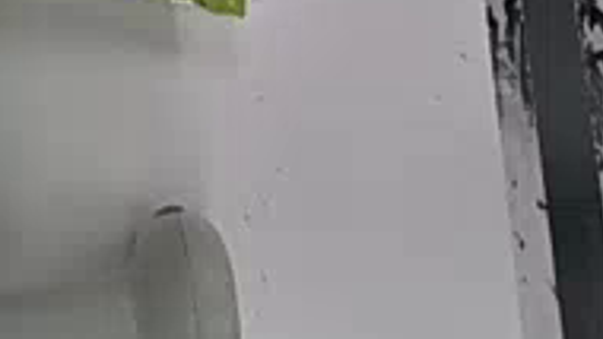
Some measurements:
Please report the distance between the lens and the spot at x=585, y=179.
It's about 2160 mm away.
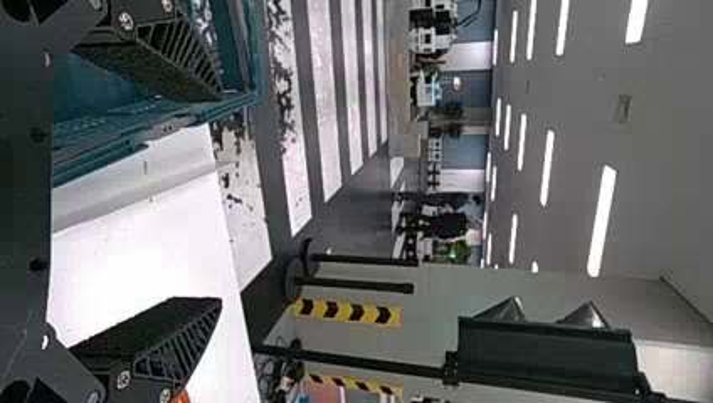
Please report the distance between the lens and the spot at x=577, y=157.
It's about 4573 mm away.
